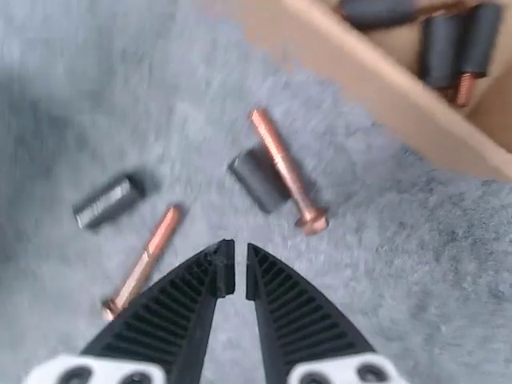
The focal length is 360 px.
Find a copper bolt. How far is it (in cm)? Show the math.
Pixel: (314, 222)
Edges: (249, 116), (319, 231)
Size in pixels = √((319 - 249)² + (231 - 116)²) = 135 px
Actual size ≈ 7.2 cm
Depth = focal length × actual size / size in pixels = 360 × 7.2 / 135 = 19.2 cm
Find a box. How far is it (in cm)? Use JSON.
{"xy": [374, 64], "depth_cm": 13.0}
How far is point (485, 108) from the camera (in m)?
0.195
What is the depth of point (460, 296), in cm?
22.7
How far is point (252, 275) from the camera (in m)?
0.120
